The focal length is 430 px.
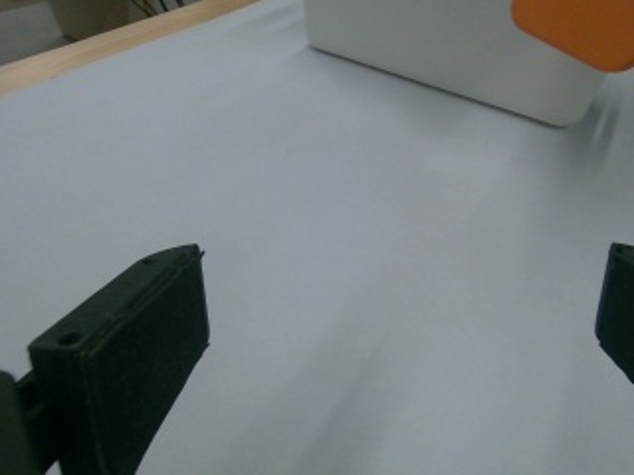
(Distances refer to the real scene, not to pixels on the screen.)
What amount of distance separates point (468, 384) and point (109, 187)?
0.775 ft

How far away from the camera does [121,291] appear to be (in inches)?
2.98

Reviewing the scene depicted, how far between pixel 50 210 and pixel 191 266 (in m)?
0.22

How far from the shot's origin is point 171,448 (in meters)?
0.17

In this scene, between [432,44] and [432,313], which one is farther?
[432,44]

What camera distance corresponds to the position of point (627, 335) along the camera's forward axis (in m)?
0.08

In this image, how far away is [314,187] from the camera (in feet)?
0.92

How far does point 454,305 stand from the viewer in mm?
215

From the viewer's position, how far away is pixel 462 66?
339mm

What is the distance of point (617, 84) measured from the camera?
1.264ft

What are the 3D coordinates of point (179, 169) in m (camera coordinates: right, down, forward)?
(-0.089, -0.045, 0.291)

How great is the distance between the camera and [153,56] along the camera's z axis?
40.5 centimetres

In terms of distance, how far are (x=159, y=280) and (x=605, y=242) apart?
261mm

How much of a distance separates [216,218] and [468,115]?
0.22m

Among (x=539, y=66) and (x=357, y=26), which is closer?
(x=539, y=66)

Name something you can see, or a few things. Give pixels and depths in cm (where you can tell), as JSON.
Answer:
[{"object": "bin", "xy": [452, 50], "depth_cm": 33.7}, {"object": "case", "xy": [595, 30]}]

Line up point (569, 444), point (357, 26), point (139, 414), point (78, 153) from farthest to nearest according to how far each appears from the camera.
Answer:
1. point (357, 26)
2. point (78, 153)
3. point (569, 444)
4. point (139, 414)

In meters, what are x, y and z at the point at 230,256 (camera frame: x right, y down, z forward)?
(-0.046, 0.010, 0.239)
